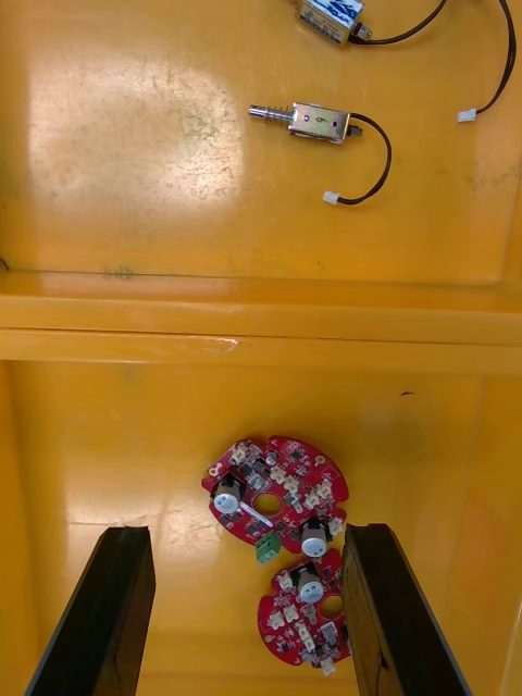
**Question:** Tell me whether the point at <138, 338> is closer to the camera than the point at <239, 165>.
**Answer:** yes

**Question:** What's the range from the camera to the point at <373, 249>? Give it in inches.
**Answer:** approximately 9.8 inches

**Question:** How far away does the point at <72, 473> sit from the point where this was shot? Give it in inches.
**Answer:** approximately 11.3 inches

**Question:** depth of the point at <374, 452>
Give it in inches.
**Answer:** approximately 11.0 inches

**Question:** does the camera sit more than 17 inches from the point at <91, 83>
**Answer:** no

